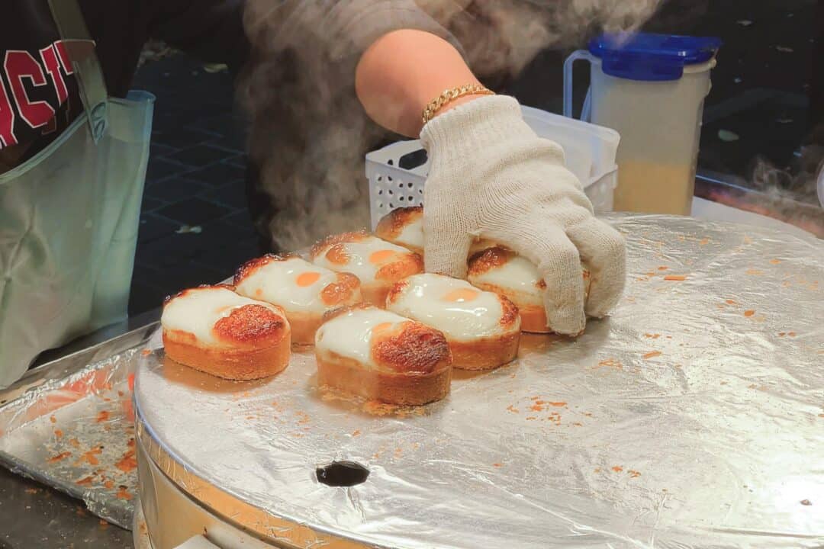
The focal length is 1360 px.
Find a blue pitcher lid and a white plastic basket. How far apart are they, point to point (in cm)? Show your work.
Blue pitcher lid: at (650, 53), depth ≈ 123.7 cm
White plastic basket: at (554, 126), depth ≈ 127.6 cm
Gap in the image plane ≈ 10.4 cm
Depth gap = 127.6 - 123.7 = 3.9 cm
Distance = sqrt(gap in the image plane^2 + depth gap^2) = sqrt(10.4^2 + 3.9^2) = 11.1 cm
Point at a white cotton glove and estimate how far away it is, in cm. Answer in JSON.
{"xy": [516, 208], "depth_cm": 93.5}
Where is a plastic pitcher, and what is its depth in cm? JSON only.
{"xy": [649, 112], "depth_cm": 128.3}
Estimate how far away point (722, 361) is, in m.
0.896
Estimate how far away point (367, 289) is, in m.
0.970
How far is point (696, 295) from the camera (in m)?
0.970
